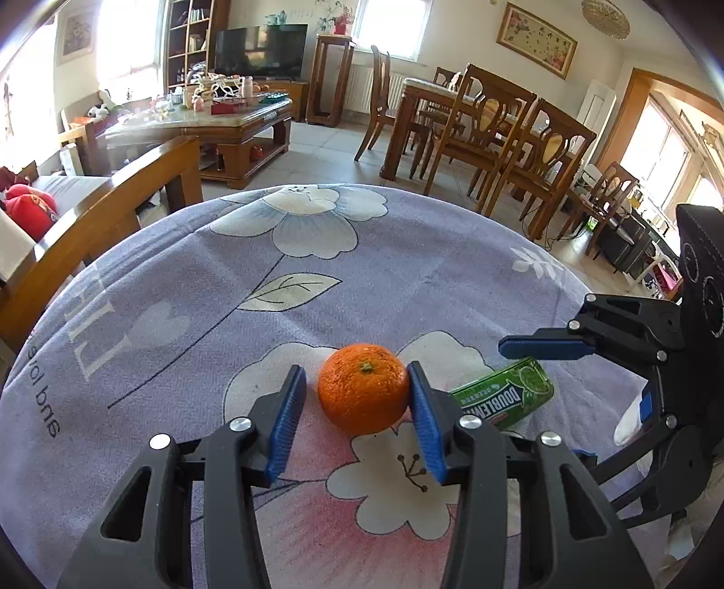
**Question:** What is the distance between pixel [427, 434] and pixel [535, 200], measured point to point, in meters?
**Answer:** I get 2.757 meters.

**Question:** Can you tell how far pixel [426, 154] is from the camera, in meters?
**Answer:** Close to 1.898 meters.

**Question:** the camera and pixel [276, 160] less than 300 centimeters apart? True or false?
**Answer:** true

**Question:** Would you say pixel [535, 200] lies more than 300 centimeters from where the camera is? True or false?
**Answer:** false

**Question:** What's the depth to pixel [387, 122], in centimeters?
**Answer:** 176.9 centimeters.

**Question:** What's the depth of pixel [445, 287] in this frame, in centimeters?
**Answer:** Close to 19.2 centimeters.

